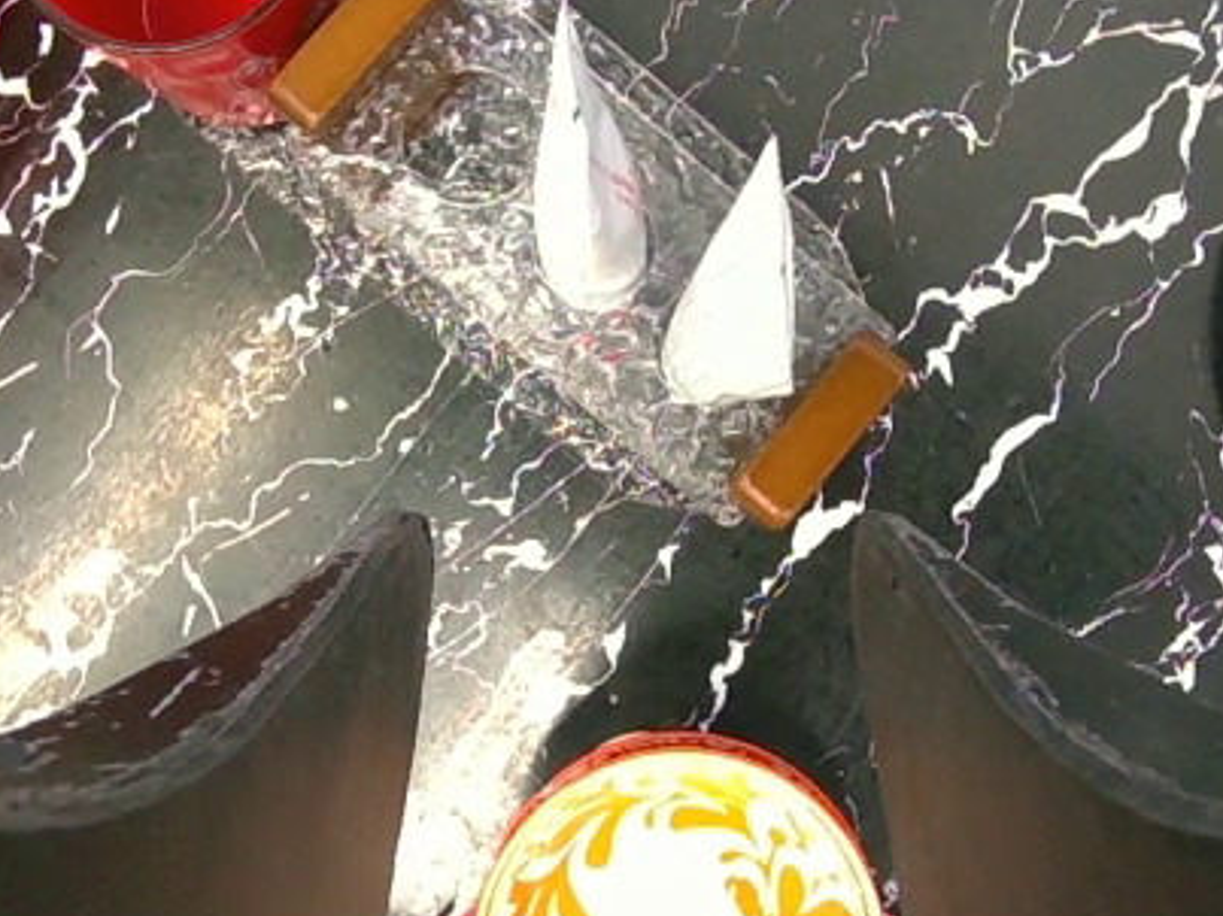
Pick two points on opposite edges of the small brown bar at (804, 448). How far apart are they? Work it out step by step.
Real size ≈ 6.1 cm
Endpoints: (749, 516), (888, 347)
Size in the image = √((888 − 749)² + (516 − 347)²) = 219 px
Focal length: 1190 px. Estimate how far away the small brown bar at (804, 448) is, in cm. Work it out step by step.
Distance from the camera = focal length × real size / size in the image = 1190 × 6.1 / 219 = 33.1 cm
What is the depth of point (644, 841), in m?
0.370
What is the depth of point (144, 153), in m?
0.413
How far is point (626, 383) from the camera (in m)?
0.340
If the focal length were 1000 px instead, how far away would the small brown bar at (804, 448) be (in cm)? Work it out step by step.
Distance from the camera = focal length × real size / size in the image = 1000 × 6.1 / 219 = 27.9 cm
